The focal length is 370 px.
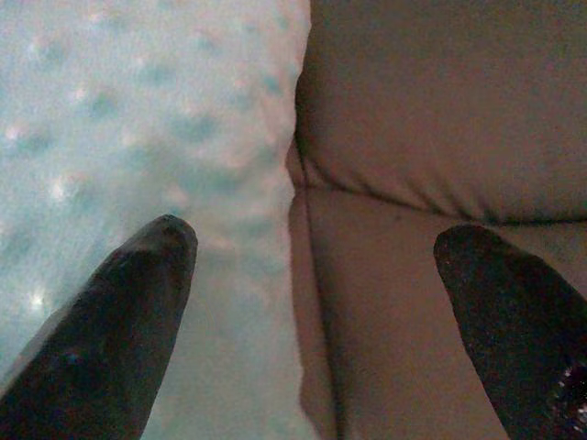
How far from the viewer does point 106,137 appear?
0.354 ft

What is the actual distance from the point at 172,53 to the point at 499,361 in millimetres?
131

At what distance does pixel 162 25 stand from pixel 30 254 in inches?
3.47

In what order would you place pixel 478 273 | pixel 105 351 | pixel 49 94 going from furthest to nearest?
pixel 49 94, pixel 478 273, pixel 105 351

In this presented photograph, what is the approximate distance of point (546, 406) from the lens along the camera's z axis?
0.207ft

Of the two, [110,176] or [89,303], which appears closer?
[89,303]

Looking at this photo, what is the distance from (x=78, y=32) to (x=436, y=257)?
0.131 meters

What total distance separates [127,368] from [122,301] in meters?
0.012

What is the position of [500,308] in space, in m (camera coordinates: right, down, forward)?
(0.041, 0.018, 0.074)

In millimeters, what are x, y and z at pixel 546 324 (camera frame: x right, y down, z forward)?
(43, 19, 63)

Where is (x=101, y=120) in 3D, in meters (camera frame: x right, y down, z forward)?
(-0.057, -0.028, 0.110)

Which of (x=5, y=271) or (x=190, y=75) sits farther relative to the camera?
(x=190, y=75)

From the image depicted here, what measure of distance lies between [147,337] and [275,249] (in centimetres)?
8.2

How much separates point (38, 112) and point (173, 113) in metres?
0.037

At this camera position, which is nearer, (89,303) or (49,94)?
(89,303)

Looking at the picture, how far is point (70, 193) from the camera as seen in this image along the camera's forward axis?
96 mm

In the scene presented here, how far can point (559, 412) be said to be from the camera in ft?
0.199

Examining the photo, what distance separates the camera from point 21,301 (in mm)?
87

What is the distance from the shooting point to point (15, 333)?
8.5cm

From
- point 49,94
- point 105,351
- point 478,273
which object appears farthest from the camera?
point 49,94

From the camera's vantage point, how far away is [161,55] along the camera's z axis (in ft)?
0.412

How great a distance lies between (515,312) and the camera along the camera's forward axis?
70 mm

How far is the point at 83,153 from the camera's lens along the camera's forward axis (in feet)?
0.339
